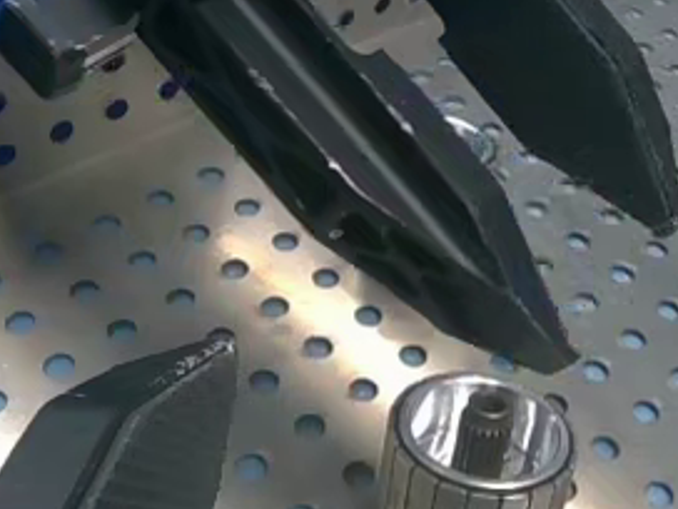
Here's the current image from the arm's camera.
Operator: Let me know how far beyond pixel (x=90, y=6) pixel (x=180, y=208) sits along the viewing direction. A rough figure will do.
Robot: It's 11 centimetres deeper.
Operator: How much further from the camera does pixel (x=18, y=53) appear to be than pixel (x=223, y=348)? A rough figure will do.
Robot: by 4 centimetres
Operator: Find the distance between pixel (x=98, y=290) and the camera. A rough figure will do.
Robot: Pixel (x=98, y=290) sits about 24 centimetres away.
